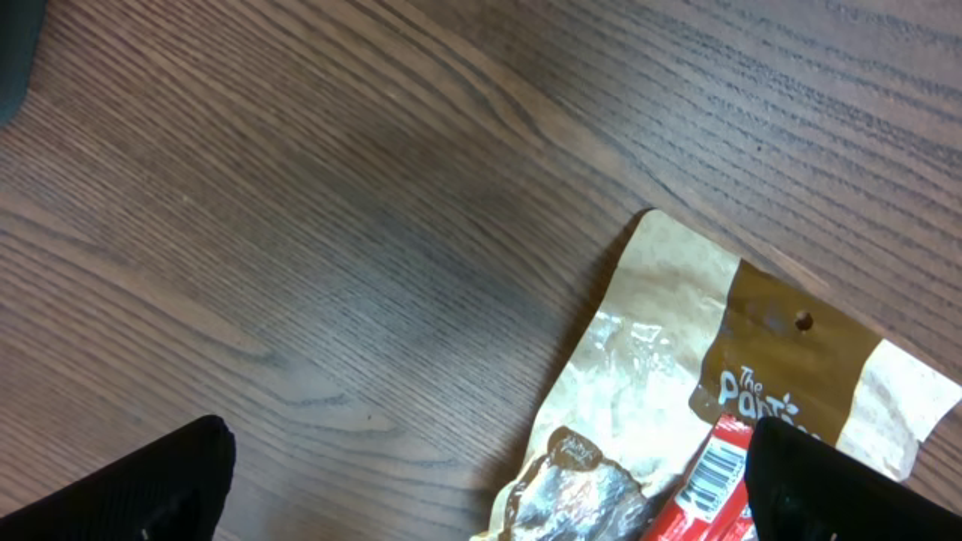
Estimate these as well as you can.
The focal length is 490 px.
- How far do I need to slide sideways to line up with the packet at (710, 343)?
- Best guess: 8.8 centimetres right.
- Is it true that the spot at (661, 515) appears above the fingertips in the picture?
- No.
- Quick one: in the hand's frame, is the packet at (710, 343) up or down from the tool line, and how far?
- Move the gripper 3.4 centimetres down.
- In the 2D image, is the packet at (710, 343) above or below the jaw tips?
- In the 2D image, the packet at (710, 343) is above the jaw tips.
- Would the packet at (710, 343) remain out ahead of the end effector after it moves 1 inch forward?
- yes
